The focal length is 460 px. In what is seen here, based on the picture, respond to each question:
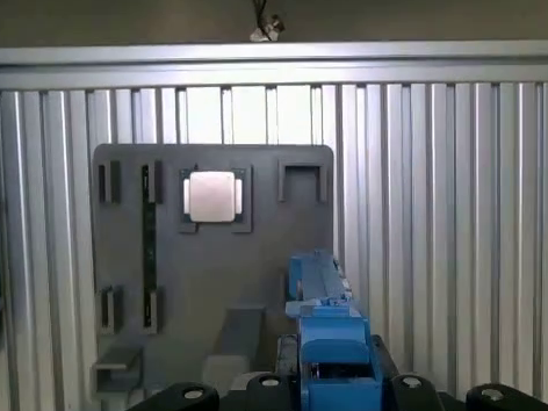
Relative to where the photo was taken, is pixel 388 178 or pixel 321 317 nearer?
pixel 321 317

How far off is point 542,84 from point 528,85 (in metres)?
0.01

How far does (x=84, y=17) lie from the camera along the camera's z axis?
1214mm

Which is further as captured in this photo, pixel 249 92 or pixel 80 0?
pixel 80 0

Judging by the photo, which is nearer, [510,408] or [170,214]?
[510,408]

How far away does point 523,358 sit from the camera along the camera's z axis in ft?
1.32

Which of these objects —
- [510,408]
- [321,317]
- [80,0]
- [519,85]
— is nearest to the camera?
[510,408]

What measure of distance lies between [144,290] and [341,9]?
1051mm

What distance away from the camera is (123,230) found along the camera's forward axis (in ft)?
1.31

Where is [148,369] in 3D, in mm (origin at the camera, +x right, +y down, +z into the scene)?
(-111, 145, 406)

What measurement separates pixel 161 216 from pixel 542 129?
347 millimetres

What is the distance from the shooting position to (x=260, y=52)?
1.309 feet

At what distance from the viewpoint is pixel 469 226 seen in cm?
40.0

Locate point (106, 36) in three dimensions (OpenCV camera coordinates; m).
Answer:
(-0.439, -0.443, 1.215)

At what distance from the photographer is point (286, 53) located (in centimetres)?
39.8

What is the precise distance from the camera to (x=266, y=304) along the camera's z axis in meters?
0.40

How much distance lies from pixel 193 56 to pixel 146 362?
0.27 m

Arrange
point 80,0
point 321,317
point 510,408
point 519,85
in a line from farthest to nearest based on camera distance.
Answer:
point 80,0 → point 519,85 → point 321,317 → point 510,408

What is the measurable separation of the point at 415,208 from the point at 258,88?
0.569 feet

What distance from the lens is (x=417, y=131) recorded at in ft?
1.31

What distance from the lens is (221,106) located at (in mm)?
401

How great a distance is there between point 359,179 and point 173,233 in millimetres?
169

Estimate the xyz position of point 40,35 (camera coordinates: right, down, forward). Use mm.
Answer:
(-612, -445, 1219)
